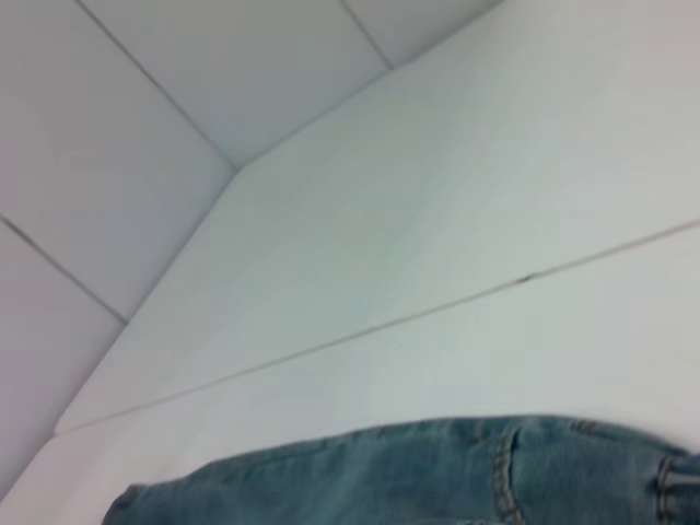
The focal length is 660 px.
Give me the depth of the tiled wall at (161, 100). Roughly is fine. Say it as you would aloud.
one hundred twelve centimetres

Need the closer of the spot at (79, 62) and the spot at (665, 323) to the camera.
the spot at (665, 323)

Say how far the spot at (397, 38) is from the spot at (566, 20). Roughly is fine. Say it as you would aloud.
thirty-two centimetres

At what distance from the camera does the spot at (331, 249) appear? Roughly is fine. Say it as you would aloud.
sixty-seven centimetres

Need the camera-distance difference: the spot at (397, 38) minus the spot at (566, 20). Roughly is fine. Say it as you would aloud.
twenty-seven centimetres

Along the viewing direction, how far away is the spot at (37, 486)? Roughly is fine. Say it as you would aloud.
seventy-six centimetres

